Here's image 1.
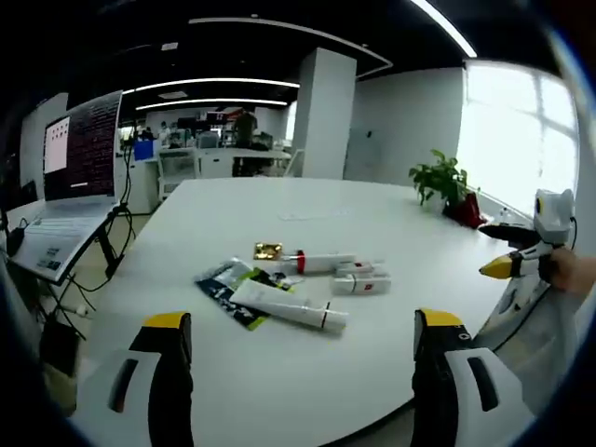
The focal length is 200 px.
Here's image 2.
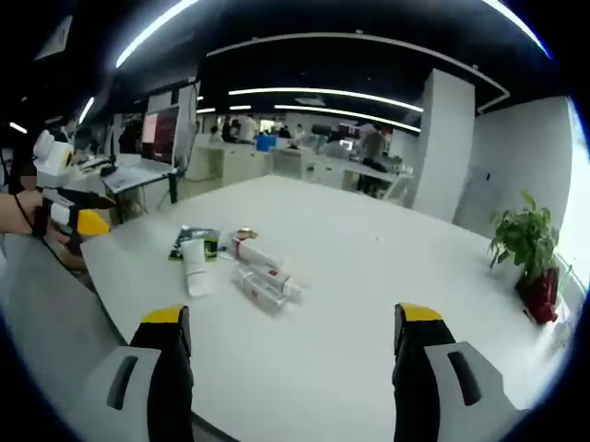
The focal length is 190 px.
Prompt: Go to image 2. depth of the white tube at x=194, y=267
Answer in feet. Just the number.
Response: 1.1

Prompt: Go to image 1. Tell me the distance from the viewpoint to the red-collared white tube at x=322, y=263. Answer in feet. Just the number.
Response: 1.3

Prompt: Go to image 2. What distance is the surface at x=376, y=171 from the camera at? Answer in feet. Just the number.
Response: 8.9

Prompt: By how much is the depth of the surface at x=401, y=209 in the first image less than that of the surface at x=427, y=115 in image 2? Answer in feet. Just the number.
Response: 3.8

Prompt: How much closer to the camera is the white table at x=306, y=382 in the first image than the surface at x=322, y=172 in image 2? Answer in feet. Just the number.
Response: 7.4

